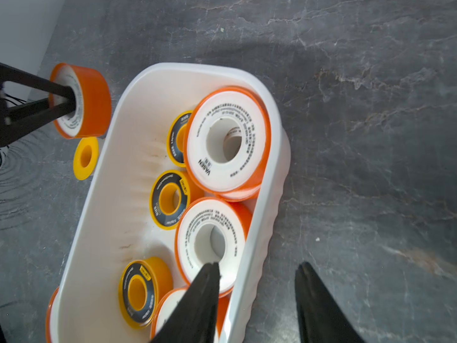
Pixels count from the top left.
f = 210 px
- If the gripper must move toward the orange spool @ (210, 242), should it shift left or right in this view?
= left
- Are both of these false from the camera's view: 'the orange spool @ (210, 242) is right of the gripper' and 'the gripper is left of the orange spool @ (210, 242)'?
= yes
